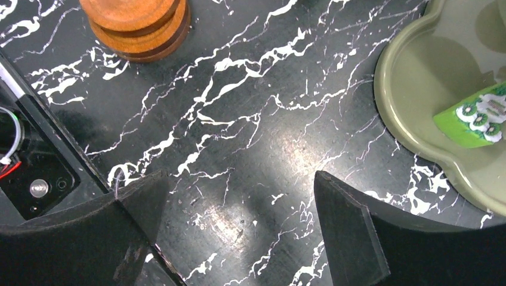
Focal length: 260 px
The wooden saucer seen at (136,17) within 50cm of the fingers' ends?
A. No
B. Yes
B
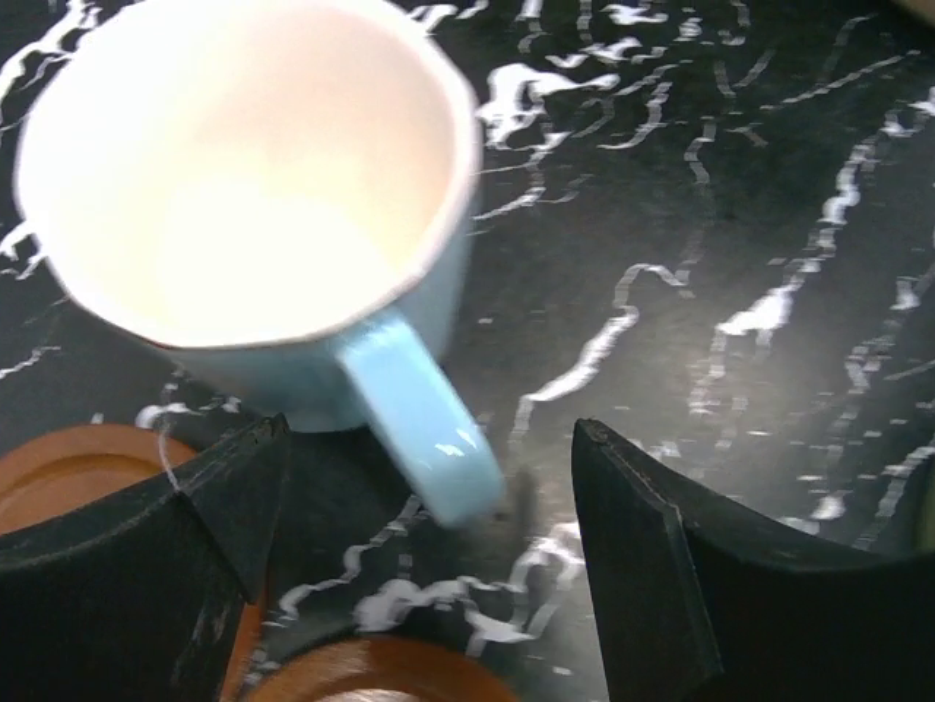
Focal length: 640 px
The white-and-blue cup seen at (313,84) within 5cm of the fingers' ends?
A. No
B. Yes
A
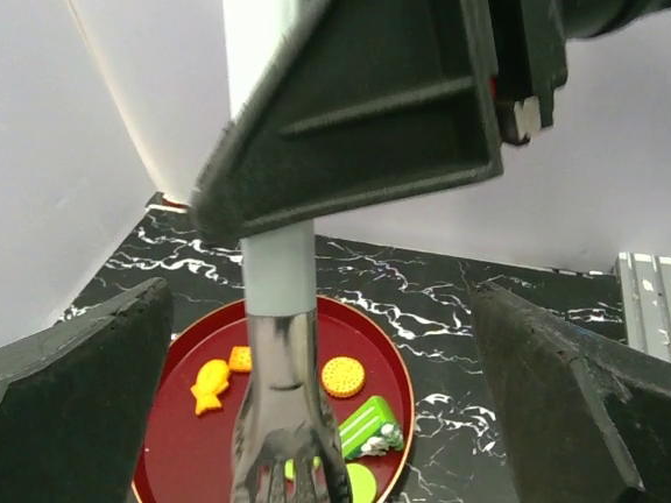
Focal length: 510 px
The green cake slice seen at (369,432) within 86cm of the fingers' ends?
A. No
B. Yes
B
